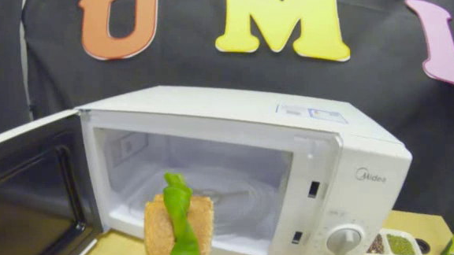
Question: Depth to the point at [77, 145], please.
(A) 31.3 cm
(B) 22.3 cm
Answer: A

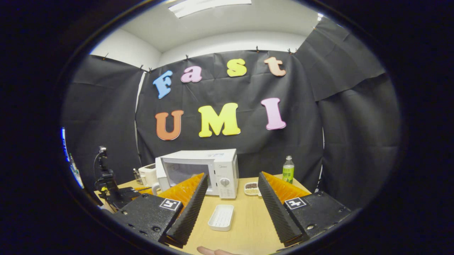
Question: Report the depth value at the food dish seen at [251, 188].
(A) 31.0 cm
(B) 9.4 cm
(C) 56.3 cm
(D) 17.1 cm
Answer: C

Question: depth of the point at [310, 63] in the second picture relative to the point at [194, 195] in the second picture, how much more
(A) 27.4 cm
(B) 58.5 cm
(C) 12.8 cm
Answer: B

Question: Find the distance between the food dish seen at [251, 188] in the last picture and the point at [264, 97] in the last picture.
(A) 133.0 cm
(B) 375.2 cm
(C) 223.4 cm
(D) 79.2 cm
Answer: D

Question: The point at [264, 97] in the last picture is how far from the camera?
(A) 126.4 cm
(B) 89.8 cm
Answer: B

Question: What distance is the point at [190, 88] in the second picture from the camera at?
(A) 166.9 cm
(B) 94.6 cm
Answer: B

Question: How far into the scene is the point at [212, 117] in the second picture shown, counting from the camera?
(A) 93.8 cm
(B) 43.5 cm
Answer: A

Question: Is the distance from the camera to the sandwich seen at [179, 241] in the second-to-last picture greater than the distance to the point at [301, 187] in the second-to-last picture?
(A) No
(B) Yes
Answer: A

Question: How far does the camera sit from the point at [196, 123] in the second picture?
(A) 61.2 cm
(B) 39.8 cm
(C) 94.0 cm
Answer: C

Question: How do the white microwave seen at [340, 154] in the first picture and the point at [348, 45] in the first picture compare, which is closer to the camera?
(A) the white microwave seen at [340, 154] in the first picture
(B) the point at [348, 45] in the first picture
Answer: A

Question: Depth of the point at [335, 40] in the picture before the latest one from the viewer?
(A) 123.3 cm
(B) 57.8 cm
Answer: B

